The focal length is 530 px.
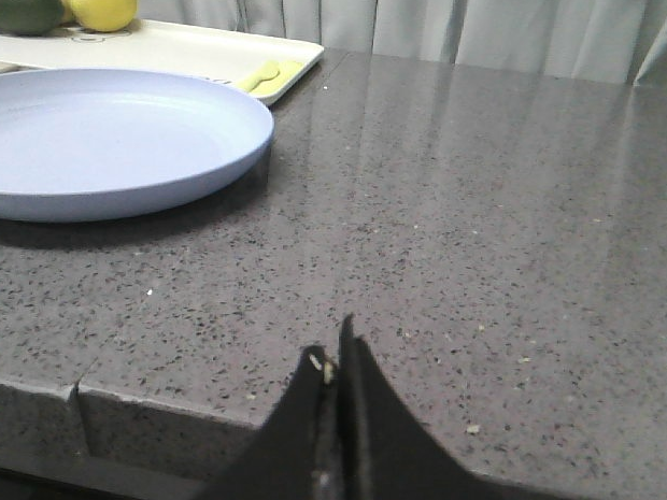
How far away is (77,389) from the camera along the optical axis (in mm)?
189

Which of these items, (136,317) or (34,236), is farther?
(34,236)

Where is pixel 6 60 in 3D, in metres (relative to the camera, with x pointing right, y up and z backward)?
(-0.321, 0.186, -0.518)

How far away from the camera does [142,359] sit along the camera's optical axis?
0.202 meters

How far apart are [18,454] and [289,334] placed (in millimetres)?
112

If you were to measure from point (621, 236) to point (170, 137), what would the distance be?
30.7 cm

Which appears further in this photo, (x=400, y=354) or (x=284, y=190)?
(x=284, y=190)

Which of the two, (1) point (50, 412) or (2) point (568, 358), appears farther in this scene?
(2) point (568, 358)

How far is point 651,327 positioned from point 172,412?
0.213m

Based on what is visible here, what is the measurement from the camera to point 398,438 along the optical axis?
0.077m

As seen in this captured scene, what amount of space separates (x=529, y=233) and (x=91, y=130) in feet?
1.009

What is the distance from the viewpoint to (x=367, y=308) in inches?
9.50

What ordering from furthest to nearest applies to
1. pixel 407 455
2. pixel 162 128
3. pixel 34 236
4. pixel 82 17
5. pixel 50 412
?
pixel 82 17 > pixel 162 128 > pixel 34 236 > pixel 50 412 > pixel 407 455

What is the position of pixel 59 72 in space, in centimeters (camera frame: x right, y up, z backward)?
(-21.0, 13.6, -40.5)

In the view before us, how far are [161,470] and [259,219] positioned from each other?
14.4 cm

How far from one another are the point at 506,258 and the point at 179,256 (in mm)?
173

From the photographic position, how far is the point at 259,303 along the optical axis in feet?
0.778

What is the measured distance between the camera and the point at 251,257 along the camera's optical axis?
0.881 ft

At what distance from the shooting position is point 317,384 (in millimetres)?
94

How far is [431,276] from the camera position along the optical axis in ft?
0.880

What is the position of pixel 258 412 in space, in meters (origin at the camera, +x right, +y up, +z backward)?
(-0.026, -0.057, -0.186)

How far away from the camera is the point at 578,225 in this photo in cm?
33.2

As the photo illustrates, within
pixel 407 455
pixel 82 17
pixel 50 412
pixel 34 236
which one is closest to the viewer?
pixel 407 455
